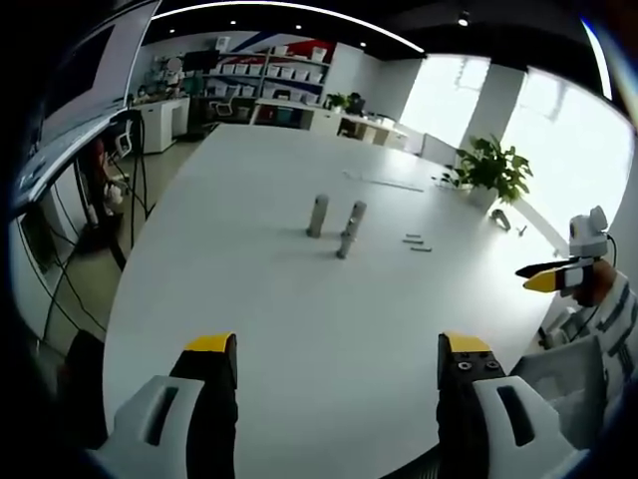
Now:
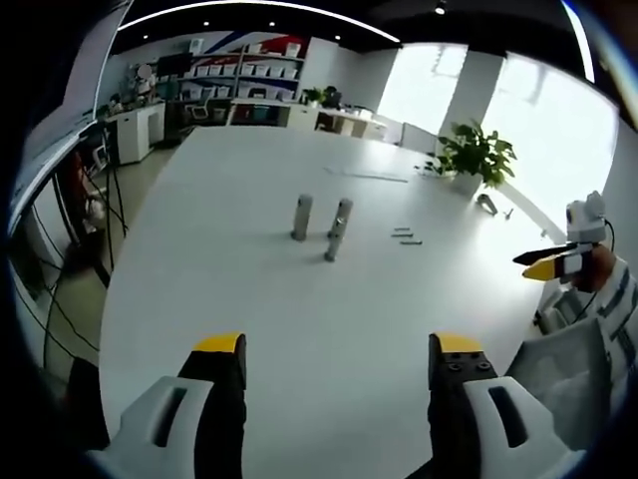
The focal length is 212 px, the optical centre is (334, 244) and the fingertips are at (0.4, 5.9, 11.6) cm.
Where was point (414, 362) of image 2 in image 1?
[417, 363]
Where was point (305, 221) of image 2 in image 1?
[321, 219]
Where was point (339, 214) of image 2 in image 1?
[353, 215]
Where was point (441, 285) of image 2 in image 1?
[447, 292]
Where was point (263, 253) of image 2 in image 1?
[278, 247]
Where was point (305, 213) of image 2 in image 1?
[321, 212]
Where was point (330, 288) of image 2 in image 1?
[339, 285]
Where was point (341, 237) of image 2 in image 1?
[353, 237]
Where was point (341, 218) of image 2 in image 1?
[354, 218]
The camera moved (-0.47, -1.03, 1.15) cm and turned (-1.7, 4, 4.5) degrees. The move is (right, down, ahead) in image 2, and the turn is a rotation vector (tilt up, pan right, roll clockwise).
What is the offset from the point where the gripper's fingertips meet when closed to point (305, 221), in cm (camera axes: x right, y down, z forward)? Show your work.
Match in image 1: (321, 219)
Lens distortion: small
With the camera's turn undone = (321, 219) rotated by (1.7, -4, -4.5) degrees = (304, 214)
Shift in y = 214 - 221 = -7 px, too small to triangulate
Estimated depth ~ 29.0 cm
Right of the camera ~ -3.9 cm
Down from the camera ~ -3.3 cm
From the fingertips = (right, down, depth) - fingertips = (-3.9, -3.3, 29.0) - (0.4, 5.9, 11.6) = (-4.3, -9.2, 17.4) cm
If I closed now, would that point be between the fingertips? no
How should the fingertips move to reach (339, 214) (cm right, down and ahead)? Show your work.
Match in image 1: (353, 215)
Lens distortion: small
With the camera's turn undone = (353, 215) rotated by (1.7, -4, -4.5) degrees = (336, 208)
Shift in y = 208 - 214 = -6 px, too small to triangulate
Estimated depth ~ 29.7 cm
Right of the camera = (x - centre x) * depth / focal length = (339 - 334) * 29.7 / 212 = 0.7 cm
Down from the camera = (y - centre y) * depth / focal length = (214 - 244) * 29.7 / 212 = -4.2 cm
From the fingertips = (right, down, depth) - fingertips = (0.7, -4.2, 29.7) - (0.4, 5.9, 11.6) = (0.3, -10.1, 18.1) cm
If I closed now, would that point be between the fingertips? no
